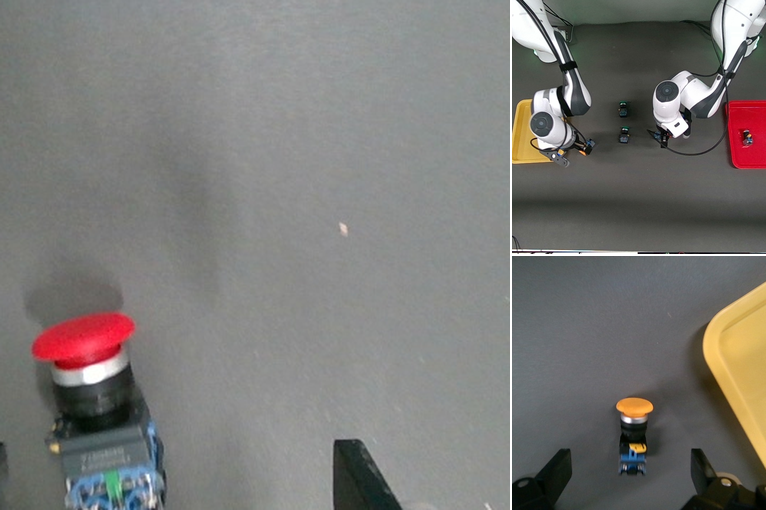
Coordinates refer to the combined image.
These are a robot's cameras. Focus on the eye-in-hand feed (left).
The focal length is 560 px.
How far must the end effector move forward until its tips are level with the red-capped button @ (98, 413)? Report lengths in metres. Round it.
0.04
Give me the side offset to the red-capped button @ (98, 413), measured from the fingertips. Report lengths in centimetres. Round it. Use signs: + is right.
-3
